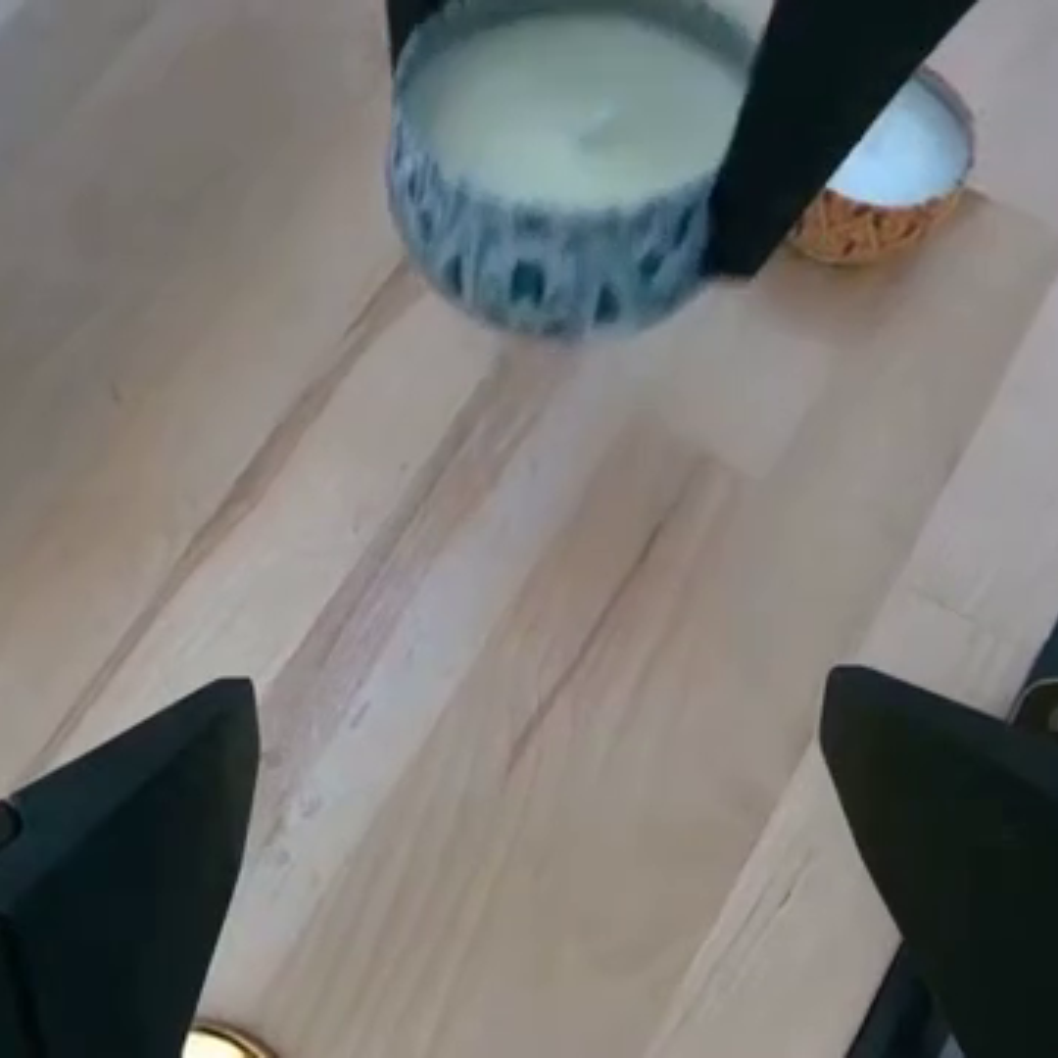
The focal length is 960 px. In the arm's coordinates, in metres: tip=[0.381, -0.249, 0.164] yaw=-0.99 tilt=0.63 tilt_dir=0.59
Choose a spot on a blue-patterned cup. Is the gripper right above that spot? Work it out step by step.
Blue-patterned cup: pixel (571, 274)
Going straight down, the gripper lands at: (486, 769)
Gap right in the image ≈ 0.008 m
Gap up in the image ≈ 0.064 m
Image right, in the arm's axes = (cos(yaw), sin(yaw)) = (cos(-0.99), sin(-0.99)) = (0.549, -0.836)
Image up, in the arm's axes = (-sin(yaw), cos(yaw)) = (0.836, 0.549)
Move = gap right × image right + gap up × image up = 0.008 × (0.549, -0.836) + 0.064 × (0.836, 0.549) = (0.058, 0.028) m
Goal = tip + move = (0.381, -0.249) + (0.058, 0.028) = (0.439, -0.221) m
Distance to move = √(0.058² + 0.028²) = 0.064 m
Lined up (within 0.02 m)? 0.064 ≥ 0.02, so no
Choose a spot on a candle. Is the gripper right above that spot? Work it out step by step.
Candle: pixel (571, 107)
Going straight down, the gripper lands at: (486, 769)
Gap right in the image ≈ 0.010 m
Gap up in the image ≈ 0.099 m
Image right, in the arm's axes = (cos(yaw), sin(yaw)) = (cos(-0.99), sin(-0.99)) = (0.549, -0.836)
Image up, in the arm's axes = (-sin(yaw), cos(yaw)) = (0.836, 0.549)
Move = gap right × image right + gap up × image up = 0.010 × (0.549, -0.836) + 0.099 × (0.836, 0.549) = (0.088, 0.046) m
Goal = tip + move = (0.381, -0.249) + (0.088, 0.046) = (0.469, -0.203) m
Distance to move = √(0.088² + 0.046²) = 0.099 m
Lined up (within 0.02 m)? 0.099 ≥ 0.02, so no
